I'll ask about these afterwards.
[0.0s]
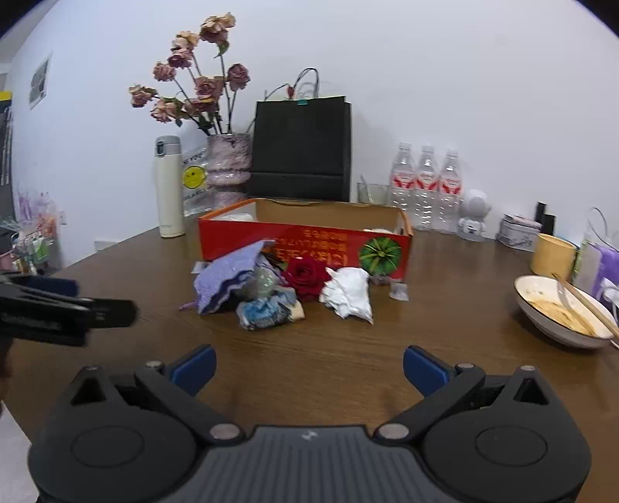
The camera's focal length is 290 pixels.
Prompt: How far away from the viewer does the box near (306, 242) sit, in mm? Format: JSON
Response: {"result_mm": 403}

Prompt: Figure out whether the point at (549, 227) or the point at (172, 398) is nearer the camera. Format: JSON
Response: {"result": "point at (172, 398)"}

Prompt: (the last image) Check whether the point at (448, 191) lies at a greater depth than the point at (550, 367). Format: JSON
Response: {"result": true}

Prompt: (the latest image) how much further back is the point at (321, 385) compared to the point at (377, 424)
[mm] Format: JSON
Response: {"result_mm": 37}

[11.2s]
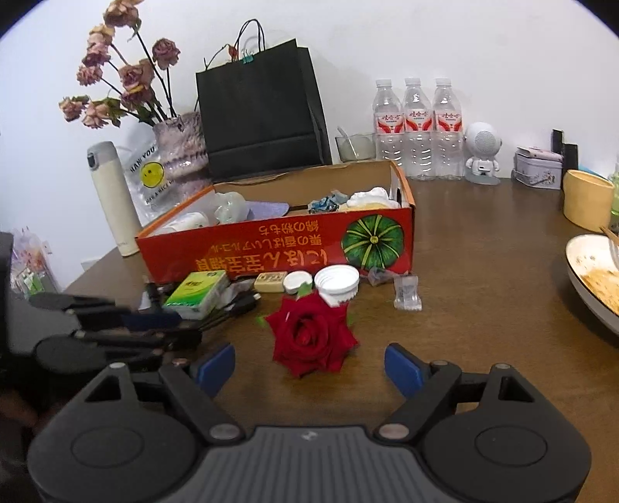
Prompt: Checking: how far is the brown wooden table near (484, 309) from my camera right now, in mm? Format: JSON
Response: {"result_mm": 212}

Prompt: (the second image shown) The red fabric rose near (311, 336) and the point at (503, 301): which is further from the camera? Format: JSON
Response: {"result": "point at (503, 301)"}

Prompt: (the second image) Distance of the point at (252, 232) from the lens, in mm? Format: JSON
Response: {"result_mm": 277}

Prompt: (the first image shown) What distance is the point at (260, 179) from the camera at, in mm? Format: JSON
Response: {"result_mm": 715}

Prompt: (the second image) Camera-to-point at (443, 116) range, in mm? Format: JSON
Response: {"result_mm": 466}

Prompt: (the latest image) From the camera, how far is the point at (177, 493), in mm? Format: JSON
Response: {"result_mm": 36}

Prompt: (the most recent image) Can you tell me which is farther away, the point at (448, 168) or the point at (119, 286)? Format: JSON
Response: {"result": "point at (448, 168)"}

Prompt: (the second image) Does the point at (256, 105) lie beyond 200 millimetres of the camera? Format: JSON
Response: {"result": true}

